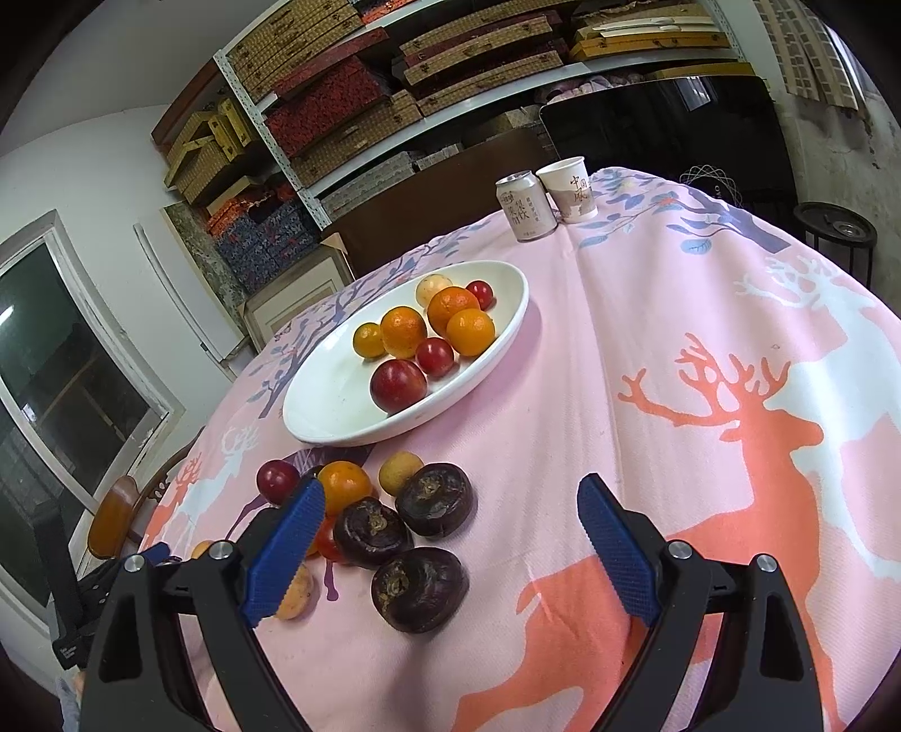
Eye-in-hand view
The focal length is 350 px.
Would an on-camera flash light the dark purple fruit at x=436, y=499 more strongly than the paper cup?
yes
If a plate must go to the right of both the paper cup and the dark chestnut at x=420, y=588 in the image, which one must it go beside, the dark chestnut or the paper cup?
the paper cup
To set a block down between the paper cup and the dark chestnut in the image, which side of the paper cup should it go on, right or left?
left
